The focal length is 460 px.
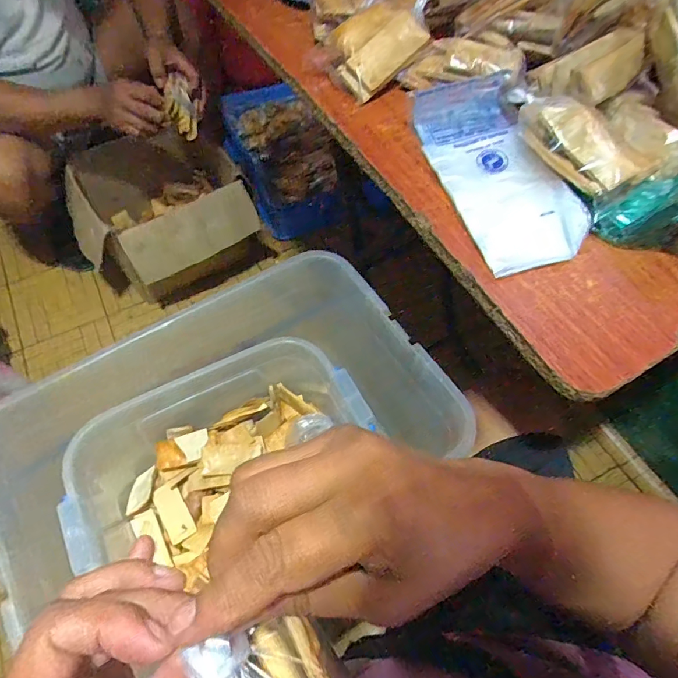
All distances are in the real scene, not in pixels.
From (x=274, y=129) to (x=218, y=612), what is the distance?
141.6cm

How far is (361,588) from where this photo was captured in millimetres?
167

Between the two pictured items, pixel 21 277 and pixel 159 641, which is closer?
pixel 159 641

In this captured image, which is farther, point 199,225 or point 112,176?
point 112,176

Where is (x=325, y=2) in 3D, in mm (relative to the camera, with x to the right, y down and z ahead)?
(-15, -374, 505)

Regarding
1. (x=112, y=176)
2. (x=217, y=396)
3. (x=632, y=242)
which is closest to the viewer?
(x=632, y=242)

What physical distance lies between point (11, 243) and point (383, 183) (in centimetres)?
122.2

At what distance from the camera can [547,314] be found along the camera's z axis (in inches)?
14.04

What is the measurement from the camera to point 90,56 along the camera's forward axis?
1.031 m

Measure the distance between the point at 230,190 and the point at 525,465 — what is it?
2.637 feet

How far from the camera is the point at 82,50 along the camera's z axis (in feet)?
3.305

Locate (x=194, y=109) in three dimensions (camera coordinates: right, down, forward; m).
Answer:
(-0.281, -0.446, 0.886)

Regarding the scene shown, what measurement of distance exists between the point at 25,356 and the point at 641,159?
1238 millimetres

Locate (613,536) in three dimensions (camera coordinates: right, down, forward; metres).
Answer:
(0.161, 0.115, 0.267)

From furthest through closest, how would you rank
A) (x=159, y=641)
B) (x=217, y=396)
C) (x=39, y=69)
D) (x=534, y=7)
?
(x=39, y=69)
(x=217, y=396)
(x=534, y=7)
(x=159, y=641)

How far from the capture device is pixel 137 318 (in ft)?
3.801

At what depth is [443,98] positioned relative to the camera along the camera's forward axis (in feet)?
1.458

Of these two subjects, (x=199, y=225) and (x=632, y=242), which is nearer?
(x=632, y=242)

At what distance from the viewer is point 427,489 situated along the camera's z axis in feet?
0.545

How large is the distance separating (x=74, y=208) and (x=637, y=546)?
3.737 ft

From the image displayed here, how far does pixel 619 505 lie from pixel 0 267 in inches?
56.93

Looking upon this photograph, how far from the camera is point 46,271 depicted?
1206 mm

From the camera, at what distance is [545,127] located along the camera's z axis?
0.391 m
